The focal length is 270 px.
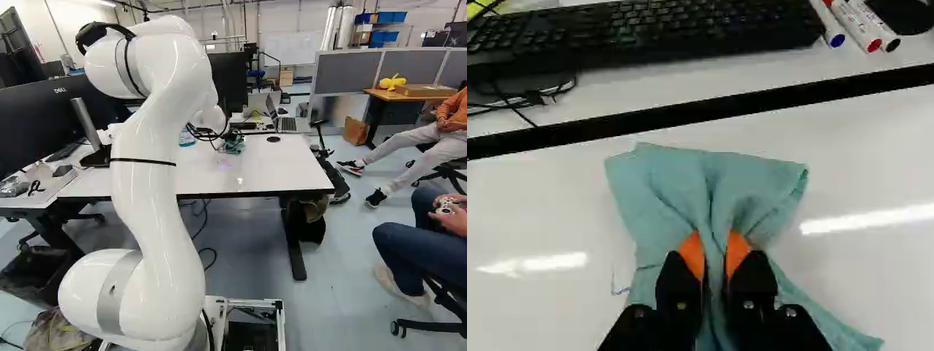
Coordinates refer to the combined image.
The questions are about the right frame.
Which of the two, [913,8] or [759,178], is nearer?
[759,178]

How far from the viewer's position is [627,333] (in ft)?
0.362

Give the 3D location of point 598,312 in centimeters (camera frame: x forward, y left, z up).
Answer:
(19.9, 7.6, -10.3)

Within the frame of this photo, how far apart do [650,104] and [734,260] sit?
220mm

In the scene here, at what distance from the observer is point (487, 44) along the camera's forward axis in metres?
0.336

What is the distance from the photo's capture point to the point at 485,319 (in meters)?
0.206

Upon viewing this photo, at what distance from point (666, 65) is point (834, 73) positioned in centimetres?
19.2

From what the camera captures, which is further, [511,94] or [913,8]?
[913,8]

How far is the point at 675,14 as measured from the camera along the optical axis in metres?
0.344

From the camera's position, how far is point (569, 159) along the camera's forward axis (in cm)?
28.3

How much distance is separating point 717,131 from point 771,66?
10.8 centimetres

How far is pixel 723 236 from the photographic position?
15.1 cm

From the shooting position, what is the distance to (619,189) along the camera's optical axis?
196mm

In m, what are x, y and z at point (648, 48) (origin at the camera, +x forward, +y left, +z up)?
(0.318, 0.057, 0.140)

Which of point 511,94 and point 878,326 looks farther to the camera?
point 511,94

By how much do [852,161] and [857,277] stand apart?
106 mm

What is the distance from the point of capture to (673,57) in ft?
1.095
